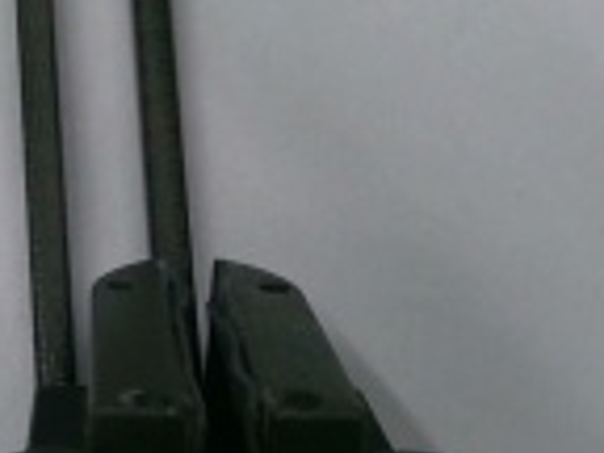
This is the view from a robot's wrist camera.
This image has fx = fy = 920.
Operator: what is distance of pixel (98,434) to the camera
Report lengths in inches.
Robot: 2.8 in.
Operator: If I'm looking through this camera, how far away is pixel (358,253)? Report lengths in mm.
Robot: 121 mm.
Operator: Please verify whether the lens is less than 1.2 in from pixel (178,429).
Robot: No.
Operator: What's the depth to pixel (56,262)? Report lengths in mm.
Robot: 111 mm.
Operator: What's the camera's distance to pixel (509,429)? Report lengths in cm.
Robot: 11.6 cm.
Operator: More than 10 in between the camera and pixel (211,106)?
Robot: No.
